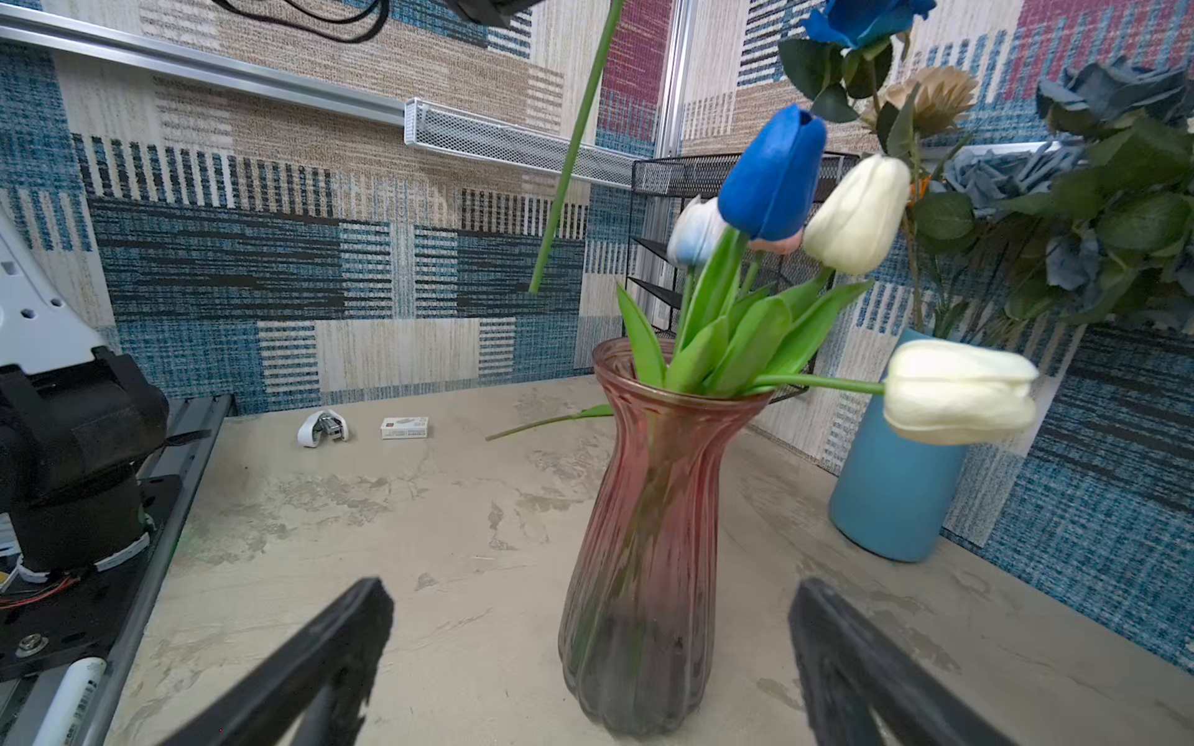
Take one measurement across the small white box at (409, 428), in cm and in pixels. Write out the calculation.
Actual size ≈ 5.9 cm
Opposite edges: (380, 428), (427, 428)
Size in pixels = 427 - 380 = 47 px
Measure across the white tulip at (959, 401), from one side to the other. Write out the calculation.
Actual size ≈ 3.4 cm
Opposite edges: (957, 444), (963, 344)
Size in pixels = √((963 - 957)² + (444 - 344)²) = 100 px
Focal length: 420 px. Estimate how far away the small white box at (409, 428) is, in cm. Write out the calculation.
Depth = focal length × actual size / size in pixels = 420 × 5.9 / 47 = 52.7 cm
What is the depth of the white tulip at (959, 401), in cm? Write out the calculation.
Depth = focal length × actual size / size in pixels = 420 × 3.4 / 100 = 14.3 cm
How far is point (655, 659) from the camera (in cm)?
24.6
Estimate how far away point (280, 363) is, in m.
0.640
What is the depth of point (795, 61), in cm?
30.2
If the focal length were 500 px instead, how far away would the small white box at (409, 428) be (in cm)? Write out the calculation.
Depth = focal length × actual size / size in pixels = 500 × 5.9 / 47 = 62.8 cm
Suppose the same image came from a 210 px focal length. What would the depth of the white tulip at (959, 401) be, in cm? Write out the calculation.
Depth = focal length × actual size / size in pixels = 210 × 3.4 / 100 = 7.1 cm
